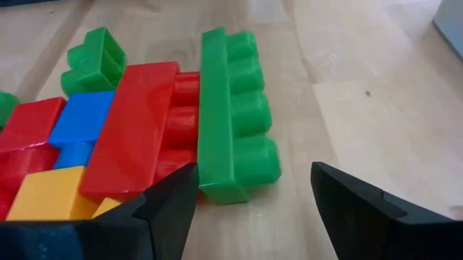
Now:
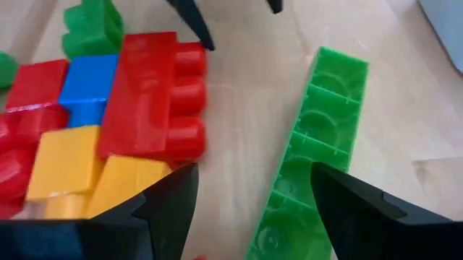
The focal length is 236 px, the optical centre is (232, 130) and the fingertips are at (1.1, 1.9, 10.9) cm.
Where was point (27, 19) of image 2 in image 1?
[38, 61]
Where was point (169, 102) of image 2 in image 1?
[162, 135]
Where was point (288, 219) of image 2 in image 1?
out of view
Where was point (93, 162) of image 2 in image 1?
[73, 205]
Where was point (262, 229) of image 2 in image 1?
out of view
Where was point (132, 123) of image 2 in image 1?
[119, 161]
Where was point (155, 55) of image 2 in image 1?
[153, 86]
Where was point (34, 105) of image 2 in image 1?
[23, 145]
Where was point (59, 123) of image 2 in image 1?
[47, 163]
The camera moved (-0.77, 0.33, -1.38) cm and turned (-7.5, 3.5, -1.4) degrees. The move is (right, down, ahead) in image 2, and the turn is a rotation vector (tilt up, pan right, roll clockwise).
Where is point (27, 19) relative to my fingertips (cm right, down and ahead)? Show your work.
Same point in image 1: (38, 61)
Lens distortion: small
Without the rotation = (38, 61) rotated by (7.5, -3.5, 1.4) degrees = (4, 15)
Parallax in x = 4 - 27 = -23 px
Pixels from centre = 4 - 232 = -228 px
Depth = (focal length · move right - pixels from centre · move ahead) / parallax = (236 · (-0.77) - (-228) · (-1.38)) / (-23) = (-181.72 - 314.64) / (-23) = -496.36 / (-23) = 21.6 cm
Right of the camera ≈ -19.0 cm
Down from the camera ≈ -10.2 cm
Offset = (right, down, depth) - fingertips = (-19.0, -10.2, 21.6) - (1.1, 1.9, 10.9) = (-20.1, -12.1, 10.7) cm
Between the fingers? no
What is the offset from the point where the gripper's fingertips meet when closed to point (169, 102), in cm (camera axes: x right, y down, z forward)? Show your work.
Same point in image 1: (162, 135)
Lens distortion: small
Without the rotation = (162, 135) rotated by (7.5, -3.5, 1.4) degrees = (146, 102)
Parallax in x = 146 - 169 = -23 px
Pixels from centre = 146 - 232 = -86 px
Depth = (focal length · move right - pixels from centre · move ahead) / parallax = (236 · (-0.77) - (-86) · (-1.38)) / (-23) = (-181.72 - 118.68) / (-23) = -300.4 / (-23) = 13.1 cm
Right of the camera = (x - centre x) · depth / focal length = (169 - 232) · 13.1 / 236 = -3.5 cm
Down from the camera = (y - centre y) · depth / focal length = (102 - 130) · 13.1 / 236 = -1.6 cm
Offset = (right, down, depth) - fingertips = (-3.5, -1.6, 13.1) - (1.1, 1.9, 10.9) = (-4.6, -3.5, 2.2) cm
Between the fingers? no
